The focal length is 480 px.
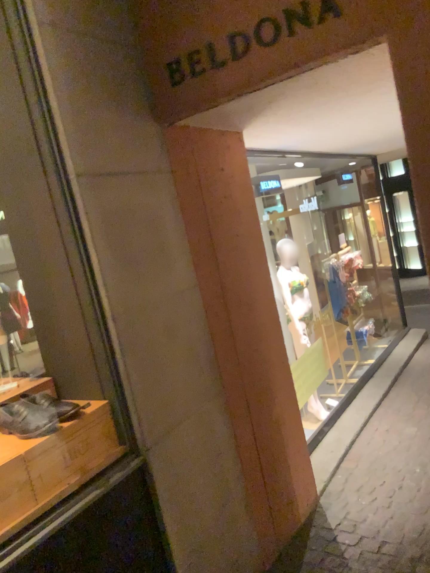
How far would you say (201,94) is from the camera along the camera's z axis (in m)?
1.90

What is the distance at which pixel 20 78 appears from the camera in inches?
65.6

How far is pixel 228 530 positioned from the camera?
2.07 m

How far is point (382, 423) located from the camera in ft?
12.3

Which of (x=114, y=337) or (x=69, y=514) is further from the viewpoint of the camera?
(x=114, y=337)

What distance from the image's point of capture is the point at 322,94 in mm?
2123

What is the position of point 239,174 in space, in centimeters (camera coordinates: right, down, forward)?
(13, -55, 251)

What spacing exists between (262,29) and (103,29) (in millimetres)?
605

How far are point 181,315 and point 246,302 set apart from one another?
1.75 feet

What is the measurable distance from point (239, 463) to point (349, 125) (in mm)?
2147

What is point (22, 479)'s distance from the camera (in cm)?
143

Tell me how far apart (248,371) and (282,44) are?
4.78 ft

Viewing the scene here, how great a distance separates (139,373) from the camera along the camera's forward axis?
68.2 inches

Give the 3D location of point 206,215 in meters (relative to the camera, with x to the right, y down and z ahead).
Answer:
(-0.04, -0.30, 2.23)

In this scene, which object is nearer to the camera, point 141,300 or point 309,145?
point 141,300

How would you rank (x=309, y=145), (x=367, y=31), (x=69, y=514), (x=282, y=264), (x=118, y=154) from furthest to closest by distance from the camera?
(x=282, y=264)
(x=309, y=145)
(x=118, y=154)
(x=367, y=31)
(x=69, y=514)

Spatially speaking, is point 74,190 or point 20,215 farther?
point 20,215

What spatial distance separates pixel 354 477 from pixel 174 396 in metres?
1.68

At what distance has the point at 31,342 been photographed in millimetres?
1971

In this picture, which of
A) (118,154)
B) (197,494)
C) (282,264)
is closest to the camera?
(118,154)

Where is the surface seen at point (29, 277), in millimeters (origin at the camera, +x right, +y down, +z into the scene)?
(-713, -10, 1853)

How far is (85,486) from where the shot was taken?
1.57 metres

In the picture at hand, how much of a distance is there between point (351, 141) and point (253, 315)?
6.80 feet
